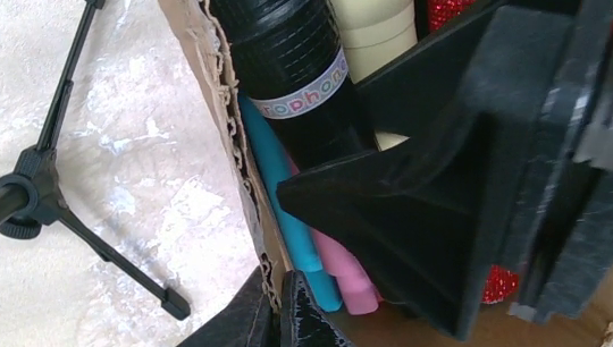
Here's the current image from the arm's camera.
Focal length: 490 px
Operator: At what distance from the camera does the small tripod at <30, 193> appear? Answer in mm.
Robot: 251
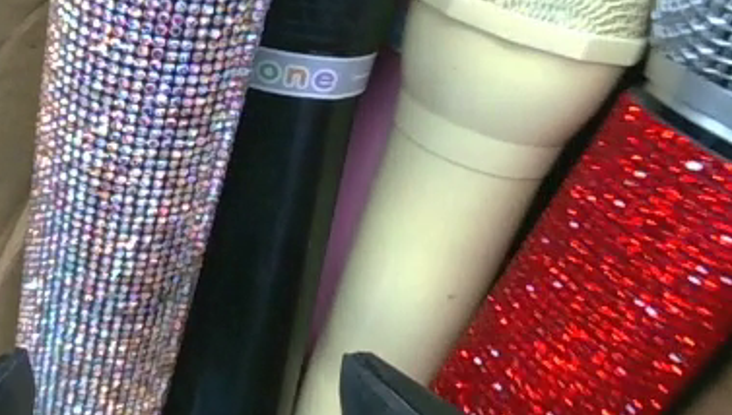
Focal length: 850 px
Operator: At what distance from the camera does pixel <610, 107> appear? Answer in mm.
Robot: 177
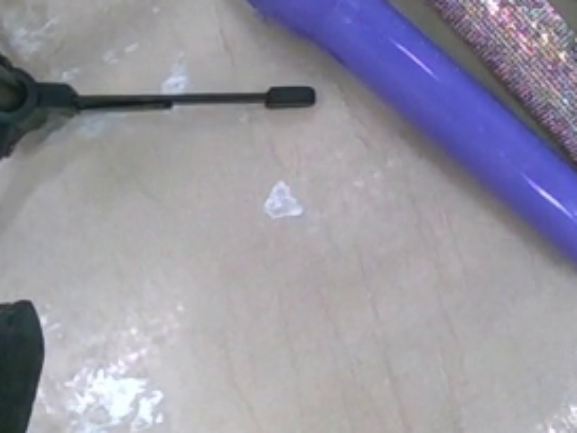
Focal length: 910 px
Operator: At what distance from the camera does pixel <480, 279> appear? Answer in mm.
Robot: 414
